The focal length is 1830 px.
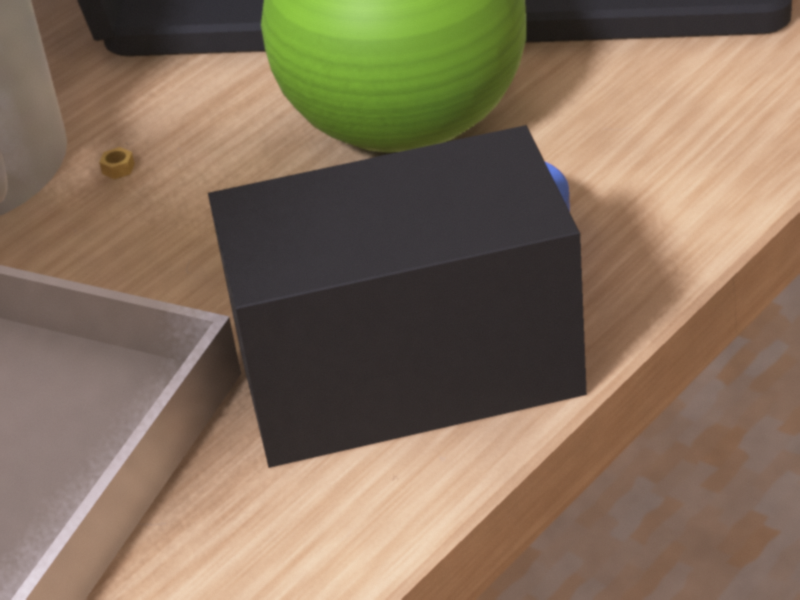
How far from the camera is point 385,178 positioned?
0.483 m

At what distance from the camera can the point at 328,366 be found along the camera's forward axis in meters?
0.468

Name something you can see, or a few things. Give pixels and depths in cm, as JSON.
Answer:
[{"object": "block", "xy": [403, 293], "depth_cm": 45.8}]

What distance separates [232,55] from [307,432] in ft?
0.664

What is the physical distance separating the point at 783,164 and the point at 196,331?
190 mm

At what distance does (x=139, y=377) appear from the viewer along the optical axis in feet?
1.687

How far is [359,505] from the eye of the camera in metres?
0.473

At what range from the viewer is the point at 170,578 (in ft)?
1.512

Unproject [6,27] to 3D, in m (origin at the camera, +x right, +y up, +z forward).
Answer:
(-0.119, 0.083, 0.556)

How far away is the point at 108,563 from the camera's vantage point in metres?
0.466

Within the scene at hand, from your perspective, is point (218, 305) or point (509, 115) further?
point (509, 115)

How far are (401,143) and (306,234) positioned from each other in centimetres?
10.3

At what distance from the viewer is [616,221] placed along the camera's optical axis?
55.1 centimetres

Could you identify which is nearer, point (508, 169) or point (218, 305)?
point (508, 169)

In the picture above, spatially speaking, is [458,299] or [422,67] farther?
[422,67]

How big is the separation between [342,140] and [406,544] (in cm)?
15.7

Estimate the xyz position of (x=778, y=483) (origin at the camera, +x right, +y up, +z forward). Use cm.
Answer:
(32.5, -15.8, 157.4)

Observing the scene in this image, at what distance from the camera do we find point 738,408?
1647 millimetres
